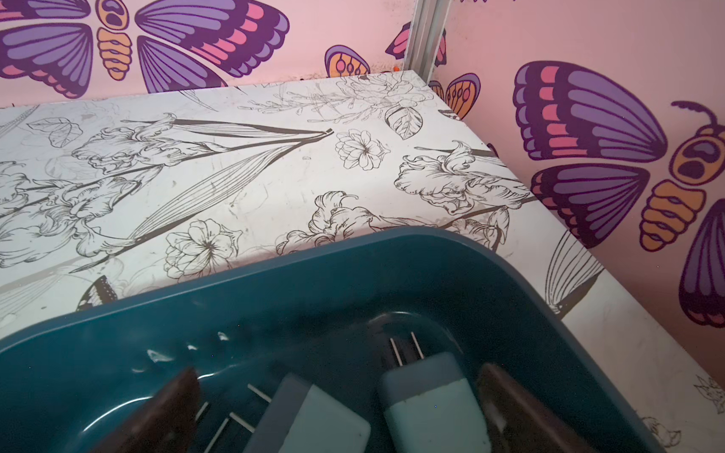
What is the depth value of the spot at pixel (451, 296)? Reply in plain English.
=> Along the camera's viewing axis, the spot at pixel (451, 296) is 177 millimeters out.
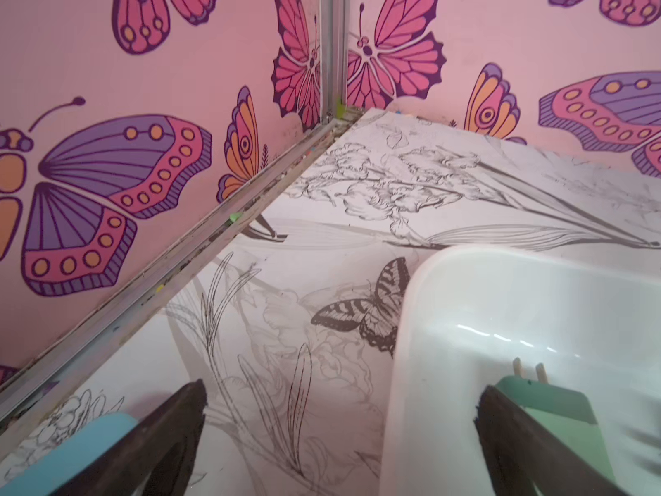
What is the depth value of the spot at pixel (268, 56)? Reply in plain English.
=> Along the camera's viewing axis, the spot at pixel (268, 56) is 344 millimeters out.
